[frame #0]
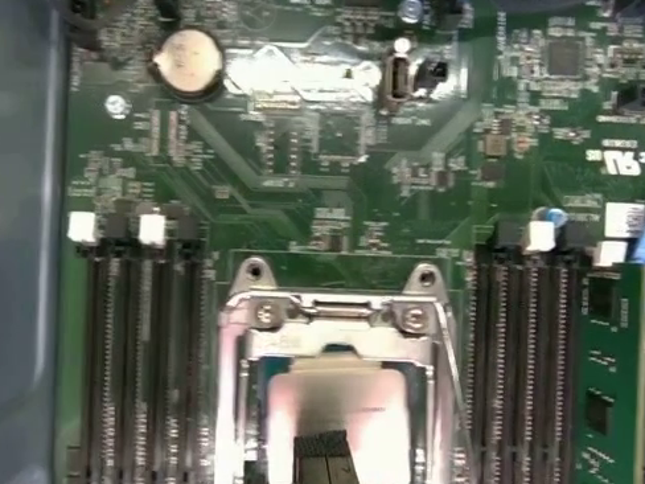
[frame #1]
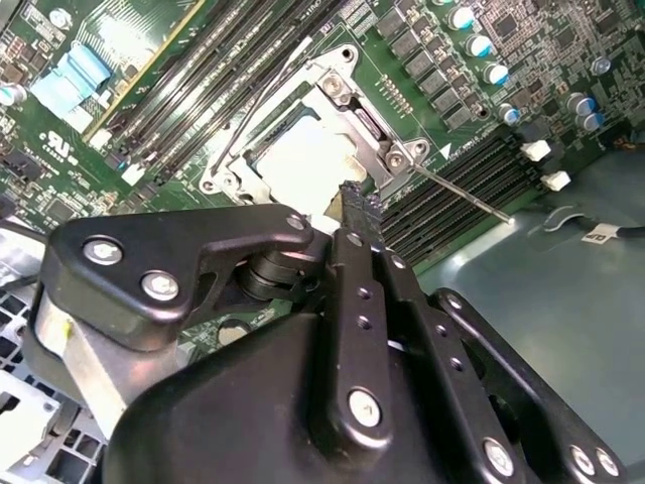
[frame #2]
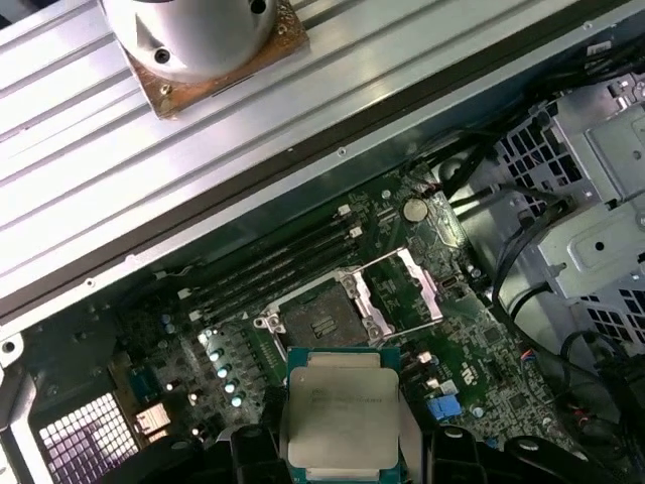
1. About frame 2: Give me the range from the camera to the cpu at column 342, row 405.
152 mm
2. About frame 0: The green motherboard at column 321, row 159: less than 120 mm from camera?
No
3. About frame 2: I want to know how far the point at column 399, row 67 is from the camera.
369 mm
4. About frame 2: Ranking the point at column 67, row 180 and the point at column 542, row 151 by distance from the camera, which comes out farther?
The point at column 67, row 180
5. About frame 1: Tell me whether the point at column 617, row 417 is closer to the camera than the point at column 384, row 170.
Yes
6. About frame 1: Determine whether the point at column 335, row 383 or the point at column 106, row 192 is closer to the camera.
The point at column 335, row 383
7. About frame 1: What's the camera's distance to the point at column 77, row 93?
181 mm
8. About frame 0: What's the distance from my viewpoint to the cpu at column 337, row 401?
161 mm
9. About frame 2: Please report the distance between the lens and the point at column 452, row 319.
335 mm
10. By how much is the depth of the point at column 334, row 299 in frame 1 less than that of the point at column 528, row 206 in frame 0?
89 mm
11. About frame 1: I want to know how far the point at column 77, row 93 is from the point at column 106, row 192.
52 mm
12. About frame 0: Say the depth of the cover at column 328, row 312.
165 mm
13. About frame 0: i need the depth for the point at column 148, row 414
163 mm
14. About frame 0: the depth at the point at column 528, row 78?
177 mm
